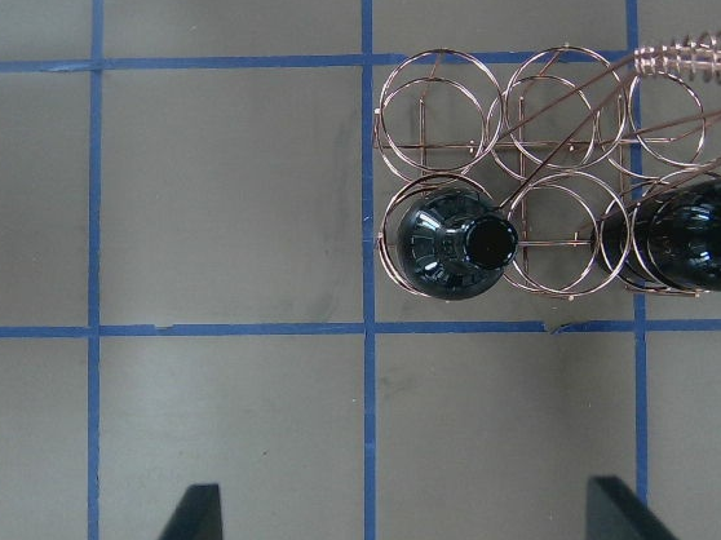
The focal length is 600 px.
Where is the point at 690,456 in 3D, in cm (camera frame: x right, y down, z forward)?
(28.9, 16.4, 52.2)

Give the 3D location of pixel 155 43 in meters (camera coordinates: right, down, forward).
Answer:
(-0.184, -0.203, 0.534)

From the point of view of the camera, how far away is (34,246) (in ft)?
1.75

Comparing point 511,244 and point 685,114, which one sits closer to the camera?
point 511,244

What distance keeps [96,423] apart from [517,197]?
418mm

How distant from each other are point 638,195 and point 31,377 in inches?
22.11

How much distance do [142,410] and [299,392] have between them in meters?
0.14

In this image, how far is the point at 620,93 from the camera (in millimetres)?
525

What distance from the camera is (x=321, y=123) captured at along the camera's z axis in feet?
1.74

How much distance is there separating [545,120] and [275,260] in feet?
0.88

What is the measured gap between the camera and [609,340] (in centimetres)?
52.5

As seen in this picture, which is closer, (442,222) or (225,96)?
(442,222)

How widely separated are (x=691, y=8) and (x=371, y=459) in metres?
0.49

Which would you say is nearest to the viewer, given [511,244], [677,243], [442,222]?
[511,244]

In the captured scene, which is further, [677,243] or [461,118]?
[461,118]

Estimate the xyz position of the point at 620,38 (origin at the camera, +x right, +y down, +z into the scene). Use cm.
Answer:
(23.2, -20.6, 53.0)

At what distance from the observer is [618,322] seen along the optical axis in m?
0.53

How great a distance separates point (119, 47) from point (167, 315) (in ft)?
0.80

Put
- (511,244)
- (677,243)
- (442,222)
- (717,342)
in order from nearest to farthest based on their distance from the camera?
(511,244)
(442,222)
(677,243)
(717,342)

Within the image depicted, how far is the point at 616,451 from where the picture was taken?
0.52 m

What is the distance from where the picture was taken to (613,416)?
1.717ft

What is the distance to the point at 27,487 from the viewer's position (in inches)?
20.87

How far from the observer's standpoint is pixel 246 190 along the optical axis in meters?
0.53
